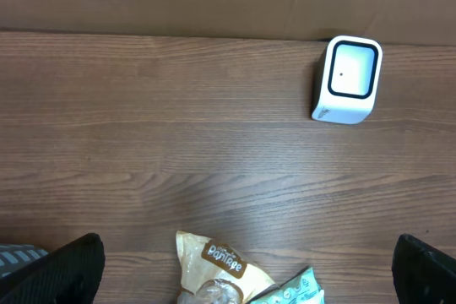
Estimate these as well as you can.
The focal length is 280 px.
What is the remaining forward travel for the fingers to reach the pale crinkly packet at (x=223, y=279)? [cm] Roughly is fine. 19
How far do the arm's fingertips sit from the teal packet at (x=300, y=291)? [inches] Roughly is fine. 14
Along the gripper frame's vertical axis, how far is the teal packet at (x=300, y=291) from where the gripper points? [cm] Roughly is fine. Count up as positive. -29
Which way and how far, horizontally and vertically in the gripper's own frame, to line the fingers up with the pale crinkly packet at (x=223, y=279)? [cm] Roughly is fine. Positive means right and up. [-3, -25]
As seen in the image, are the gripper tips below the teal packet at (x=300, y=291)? no
